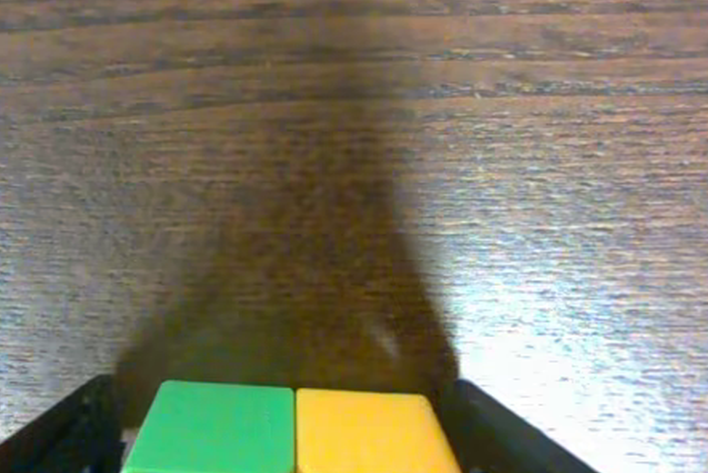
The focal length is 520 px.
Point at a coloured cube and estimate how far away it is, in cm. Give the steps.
Location: (374, 444)
Endpoints: (299, 438), (448, 441)
Size in pixels = √((448 - 299)² + (441 - 438)²) = 149 px
True size ≈ 2.4 cm
Depth = focal length × true size / size in pixels = 520 × 2.4 / 149 = 8.4 cm
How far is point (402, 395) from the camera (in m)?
0.094
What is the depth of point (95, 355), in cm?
9.6
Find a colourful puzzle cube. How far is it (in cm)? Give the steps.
Location: (217, 432)
Endpoints: (141, 429), (293, 438)
Size in pixels = √((293 - 141)² + (438 - 429)²) = 152 px
True size ≈ 2.3 cm
Depth = focal length × true size / size in pixels = 520 × 2.3 / 152 = 7.9 cm
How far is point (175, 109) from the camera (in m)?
0.085
